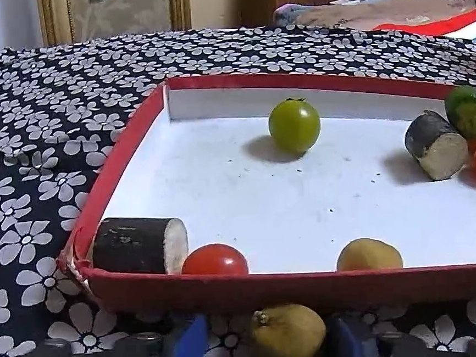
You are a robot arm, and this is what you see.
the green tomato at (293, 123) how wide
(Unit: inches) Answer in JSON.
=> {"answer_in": 1.3}
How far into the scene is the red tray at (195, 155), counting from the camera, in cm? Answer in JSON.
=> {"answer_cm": 26.9}
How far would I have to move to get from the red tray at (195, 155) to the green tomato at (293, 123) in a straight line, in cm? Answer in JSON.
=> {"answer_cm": 6.8}
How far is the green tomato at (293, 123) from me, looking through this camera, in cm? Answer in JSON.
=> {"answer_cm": 25.7}
